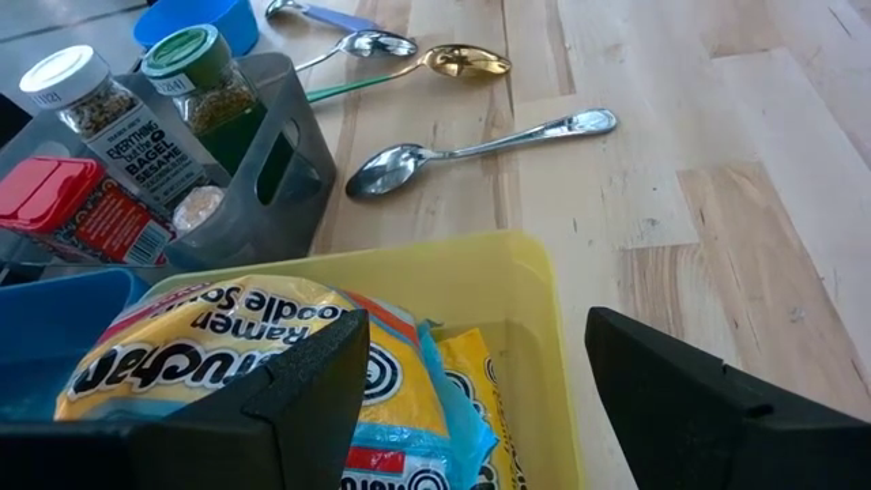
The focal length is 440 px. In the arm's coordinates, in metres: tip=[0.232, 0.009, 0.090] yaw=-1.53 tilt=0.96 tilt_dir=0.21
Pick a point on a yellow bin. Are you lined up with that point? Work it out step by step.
Yellow bin: pixel (472, 281)
Spot straight below the gripper: (520, 423)
Offset right in the picture ≈ -0.012 m
Offset up in the picture ≈ 0.053 m
Picture right, in the arm's axes = (cos(yaw), sin(yaw)) = (cos(-1.53), sin(-1.53)) = (0.041, -0.999)
Picture up, in the arm's axes = (-sin(yaw), cos(yaw)) = (0.999, 0.041)
Move = offset right · picture right + offset up · picture up = -0.012 · (0.041, -0.999) + 0.053 · (0.999, 0.041) = (0.052, 0.014) m
New position = tip + move = (0.232, 0.009) + (0.052, 0.014) = (0.284, 0.023) m
Length of the move = √(0.052² + 0.014²) = 0.054 m
Lined up (within 0.02 m)? 0.054 ≥ 0.02, so no
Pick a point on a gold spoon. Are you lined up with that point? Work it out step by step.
Gold spoon: pixel (455, 60)
Spot straight below the gripper: (520, 423)
Offset right in the picture ≈ -0.019 m
Offset up in the picture ≈ 0.259 m
Picture right, in the arm's axes = (cos(yaw), sin(yaw)) = (cos(-1.53), sin(-1.53)) = (0.041, -0.999)
Picture up, in the arm's axes = (-sin(yaw), cos(yaw)) = (0.999, 0.041)
Move = offset right · picture right + offset up · picture up = -0.019 · (0.041, -0.999) + 0.259 · (0.999, 0.041) = (0.258, 0.030) m
New position = tip + move = (0.232, 0.009) + (0.258, 0.030) = (0.490, 0.039) m
Length of the move = √(0.258² + 0.030²) = 0.260 m
Lined up (within 0.02 m)? 0.260 ≥ 0.02, so no
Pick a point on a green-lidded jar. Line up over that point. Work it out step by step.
Green-lidded jar: pixel (192, 70)
Spot straight below the gripper: (520, 423)
Offset right in the picture ≈ -0.137 m
Offset up in the picture ≈ 0.153 m
Picture right, in the arm's axes = (cos(yaw), sin(yaw)) = (cos(-1.53), sin(-1.53)) = (0.041, -0.999)
Picture up, in the arm's axes = (-sin(yaw), cos(yaw)) = (0.999, 0.041)
Move = offset right · picture right + offset up · picture up = -0.137 · (0.041, -0.999) + 0.153 · (0.999, 0.041) = (0.147, 0.143) m
New position = tip + move = (0.232, 0.009) + (0.147, 0.143) = (0.379, 0.152) m
Length of the move = √(0.147² + 0.143²) = 0.205 m
Already lined up (within 0.02 m)? 0.205 ≥ 0.02, so no
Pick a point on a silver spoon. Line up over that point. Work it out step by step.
Silver spoon: pixel (385, 172)
Spot straight below the gripper: (520, 423)
Offset right in the picture ≈ -0.071 m
Offset up in the picture ≈ 0.160 m
Picture right, in the arm's axes = (cos(yaw), sin(yaw)) = (cos(-1.53), sin(-1.53)) = (0.041, -0.999)
Picture up, in the arm's axes = (-sin(yaw), cos(yaw)) = (0.999, 0.041)
Move = offset right · picture right + offset up · picture up = -0.071 · (0.041, -0.999) + 0.160 · (0.999, 0.041) = (0.157, 0.077) m
New position = tip + move = (0.232, 0.009) + (0.157, 0.077) = (0.389, 0.086) m
Length of the move = √(0.157² + 0.077²) = 0.175 m
Already lined up (within 0.02 m)? 0.175 ≥ 0.02, so no
